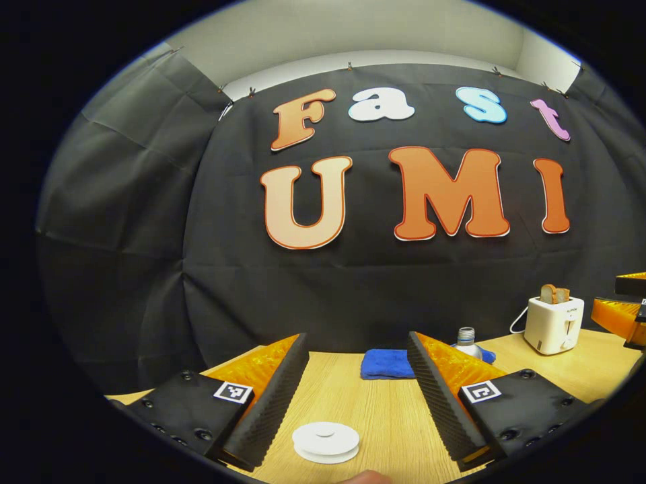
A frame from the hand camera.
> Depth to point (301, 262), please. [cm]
About 63.4 cm.
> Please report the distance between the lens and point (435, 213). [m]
About 0.504 m.
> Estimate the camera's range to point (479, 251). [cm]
About 46.2 cm.
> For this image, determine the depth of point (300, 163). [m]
About 0.660 m.
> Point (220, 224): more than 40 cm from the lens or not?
Yep.
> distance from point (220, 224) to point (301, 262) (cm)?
About 34.7 cm.
